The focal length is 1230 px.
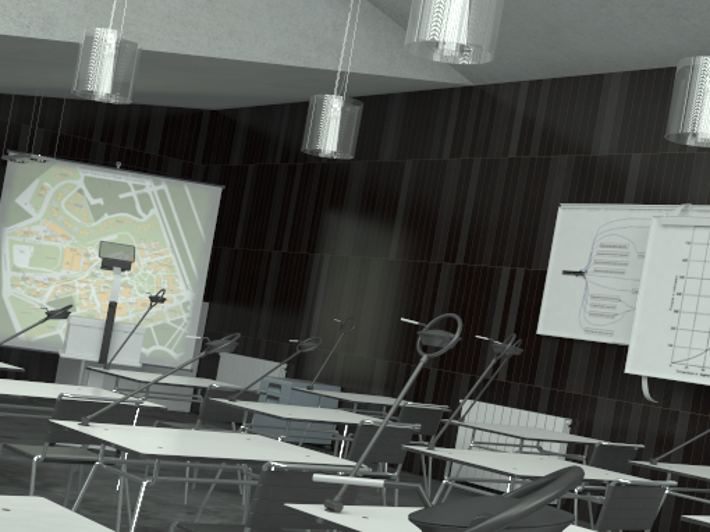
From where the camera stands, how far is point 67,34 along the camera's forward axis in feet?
26.5

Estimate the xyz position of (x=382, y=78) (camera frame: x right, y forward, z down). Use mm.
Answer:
(215, 9972, -1497)

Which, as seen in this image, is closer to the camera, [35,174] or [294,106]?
[35,174]

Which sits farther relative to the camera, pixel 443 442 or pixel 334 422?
pixel 443 442

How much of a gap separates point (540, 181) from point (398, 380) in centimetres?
211

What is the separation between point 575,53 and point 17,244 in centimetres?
538

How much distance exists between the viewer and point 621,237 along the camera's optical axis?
8.81 meters

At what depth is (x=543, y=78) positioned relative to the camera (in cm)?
975

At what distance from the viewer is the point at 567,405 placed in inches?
353

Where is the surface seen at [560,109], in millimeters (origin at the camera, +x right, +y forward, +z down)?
(1570, 9556, -1196)

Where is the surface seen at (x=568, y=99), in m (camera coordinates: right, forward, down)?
(1.63, 9.51, -1.26)

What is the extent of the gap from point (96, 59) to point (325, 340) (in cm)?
475

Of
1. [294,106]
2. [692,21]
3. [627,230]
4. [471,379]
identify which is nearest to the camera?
[692,21]

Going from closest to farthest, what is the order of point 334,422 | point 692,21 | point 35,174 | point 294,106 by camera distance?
point 334,422 → point 692,21 → point 35,174 → point 294,106

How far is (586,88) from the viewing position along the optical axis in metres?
9.39

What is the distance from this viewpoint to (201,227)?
11.8m

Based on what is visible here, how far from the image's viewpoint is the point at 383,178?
11.0m

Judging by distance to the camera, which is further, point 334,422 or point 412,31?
point 334,422

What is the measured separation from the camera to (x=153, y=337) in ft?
38.1

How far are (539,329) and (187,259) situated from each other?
154 inches

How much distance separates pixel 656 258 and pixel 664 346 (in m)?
0.60

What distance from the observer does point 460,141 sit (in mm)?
10357

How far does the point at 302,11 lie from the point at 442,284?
251 centimetres
